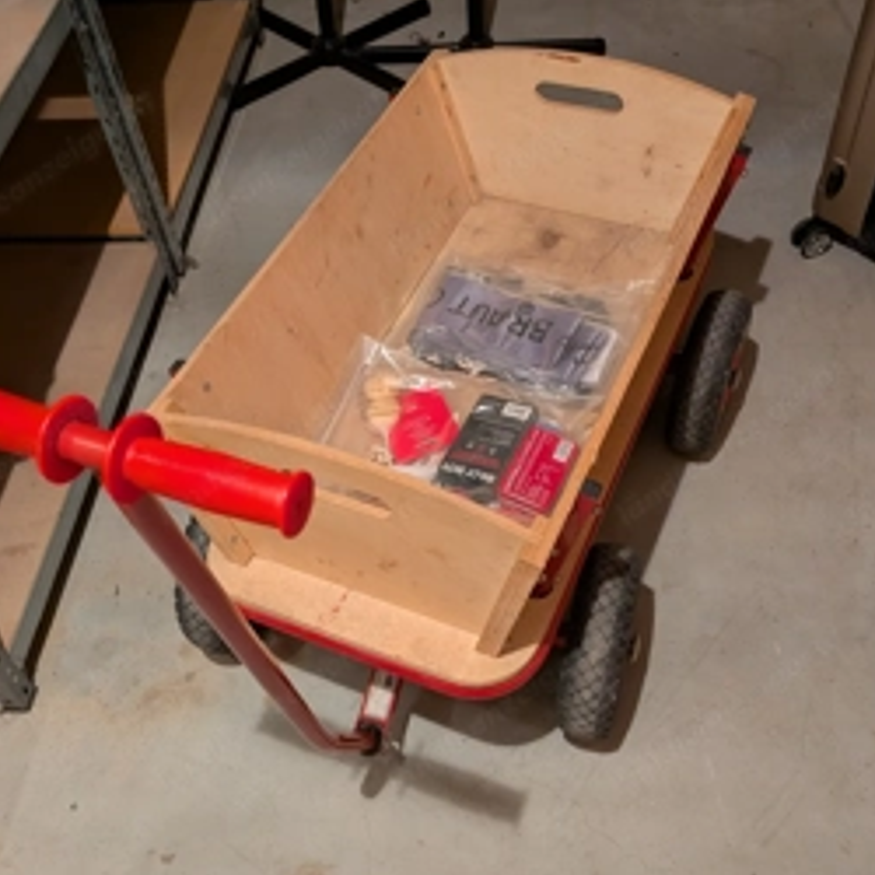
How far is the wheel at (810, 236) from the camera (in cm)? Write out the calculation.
Edge pixels: (800, 221), (824, 254)
True size ≈ 7.9 cm
Size in pixels = √((824 - 800)² + (254 - 221)²) = 41 px
Focal length ≈ 970 px
Distance from the camera = focal length · true size / size in pixels = 970 · 7.9 / 41 = 186.9 cm
